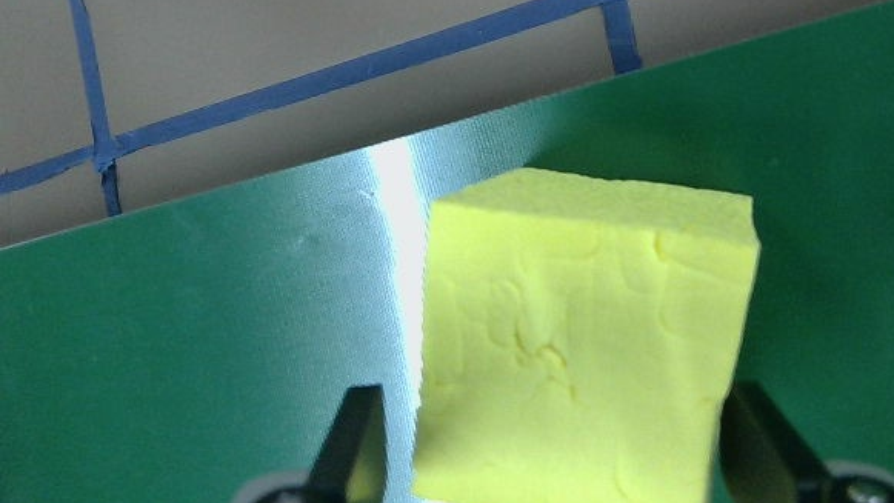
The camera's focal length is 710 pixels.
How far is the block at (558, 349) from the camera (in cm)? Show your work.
Real size ≈ 6.0 cm
Edge pixels: (424, 334), (733, 370)
Apparent size = √((733 - 424)² + (370 - 334)²) = 311 px
Depth = focal length × real size / apparent size = 710 × 6.0 / 311 = 13.7 cm
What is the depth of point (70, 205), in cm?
33.7
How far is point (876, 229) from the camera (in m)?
0.166
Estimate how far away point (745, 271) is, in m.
0.127
